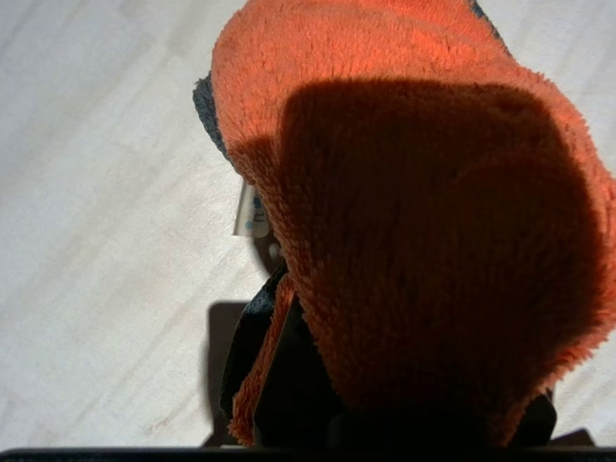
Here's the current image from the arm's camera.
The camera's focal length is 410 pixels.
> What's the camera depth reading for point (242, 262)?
0.141 meters, roughly.
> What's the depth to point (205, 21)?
It's roughly 0.139 meters from the lens.
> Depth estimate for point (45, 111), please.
Close to 0.148 meters.
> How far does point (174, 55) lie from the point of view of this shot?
0.141 meters from the camera.
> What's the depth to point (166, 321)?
It's about 0.147 meters away.
